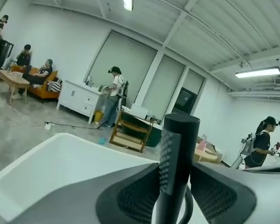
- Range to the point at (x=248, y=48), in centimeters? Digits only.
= 129.4
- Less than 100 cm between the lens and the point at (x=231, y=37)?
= No
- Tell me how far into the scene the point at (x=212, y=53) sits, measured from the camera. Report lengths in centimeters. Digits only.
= 221.4
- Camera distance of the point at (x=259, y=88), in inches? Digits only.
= 76.0
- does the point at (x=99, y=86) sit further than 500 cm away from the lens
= No
